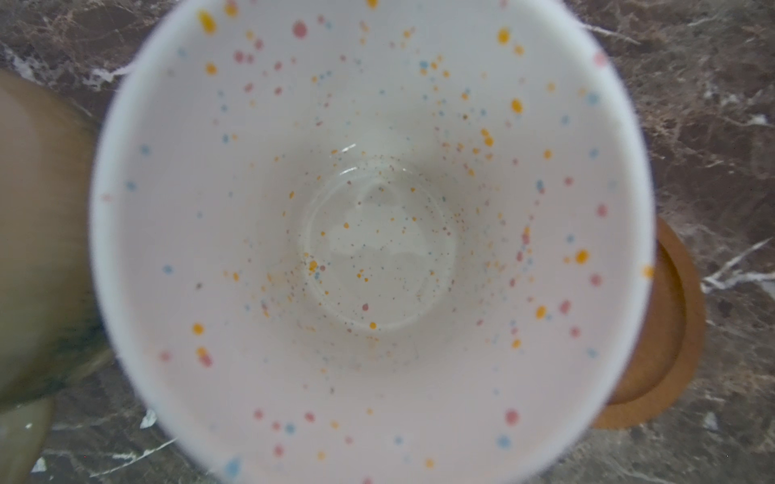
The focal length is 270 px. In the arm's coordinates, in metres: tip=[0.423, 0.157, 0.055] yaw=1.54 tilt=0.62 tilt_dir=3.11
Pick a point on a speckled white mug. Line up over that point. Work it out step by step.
Speckled white mug: at (372, 204)
Spot straight below the gripper: (381, 361)
Gap right in the image ≈ -0.004 m
Gap up in the image ≈ 0.071 m
Image right, in the arm's axes = (cos(yaw), sin(yaw)) = (cos(1.54), sin(1.54)) = (0.031, 1.000)
Image up, in the arm's axes = (-sin(yaw), cos(yaw)) = (-1.000, 0.031)
Move = gap right · image right + gap up · image up = -0.004 · (0.031, 1.000) + 0.071 · (-1.000, 0.031) = (-0.071, -0.002) m
Target = tip + move = (0.423, 0.157) + (-0.071, -0.002) = (0.352, 0.155) m
Length of the move = √((-0.071)² + (-0.002)²) = 0.071 m
Lined up to begin with (within 0.02 m)? 0.071 ≥ 0.02, so no
